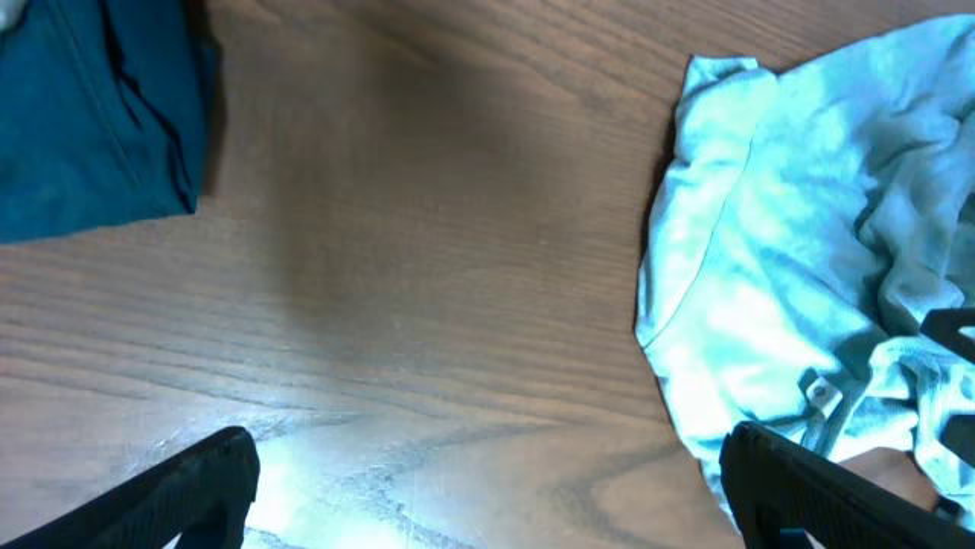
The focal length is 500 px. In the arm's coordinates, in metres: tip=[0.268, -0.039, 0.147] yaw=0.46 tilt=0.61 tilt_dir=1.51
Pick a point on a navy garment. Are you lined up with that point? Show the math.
Navy garment: at (107, 75)
Where the gripper would land if lowered vertically: (383, 361)
Error right in the image ≈ -0.108 m
Error up in the image ≈ 0.111 m
Image right, in the arm's axes = (cos(yaw), sin(yaw)) = (cos(0.46), sin(0.46)) = (0.896, 0.444)
Image up, in the arm's axes = (-sin(yaw), cos(yaw)) = (-0.444, 0.896)
Move = error right * image right + error up * image up = -0.108 * (0.896, 0.444) + 0.111 * (-0.444, 0.896) = (-0.146, 0.052) m
Target = tip + move = (0.268, -0.039) + (-0.146, 0.052) = (0.122, 0.013) m
Length of the move = sqrt((-0.146)^2 + 0.052^2) = 0.155 m
Lined up (within 0.02 m)? 0.155 >= 0.02, so no
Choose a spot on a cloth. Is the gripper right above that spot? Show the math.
Cloth: at (811, 249)
Where the gripper would land if lowered vertically: (383, 361)
Error right in the image ≈ 0.285 m
Error up in the image ≈ 0.068 m
Image right, in the arm's axes = (cos(yaw), sin(yaw)) = (cos(0.46), sin(0.46)) = (0.896, 0.444)
Image up, in the arm's axes = (-sin(yaw), cos(yaw)) = (-0.444, 0.896)
Move = error right * image right + error up * image up = 0.285 * (0.896, 0.444) + 0.068 * (-0.444, 0.896) = (0.225, 0.187) m
Target = tip + move = (0.268, -0.039) + (0.225, 0.187) = (0.493, 0.148) m
Length of the move = sqrt(0.225^2 + 0.187^2) = 0.293 m
Lined up (within 0.02 m)? 0.293 >= 0.02, so no
